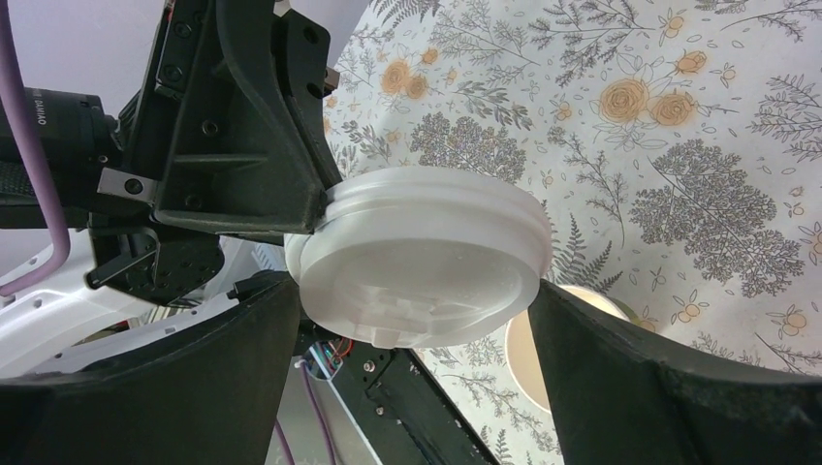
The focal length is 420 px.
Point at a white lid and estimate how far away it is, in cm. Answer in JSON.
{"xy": [418, 266], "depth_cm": 12.1}
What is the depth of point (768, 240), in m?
0.304
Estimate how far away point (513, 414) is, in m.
0.410
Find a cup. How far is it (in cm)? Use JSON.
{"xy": [521, 349], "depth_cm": 30.1}
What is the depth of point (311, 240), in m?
0.120
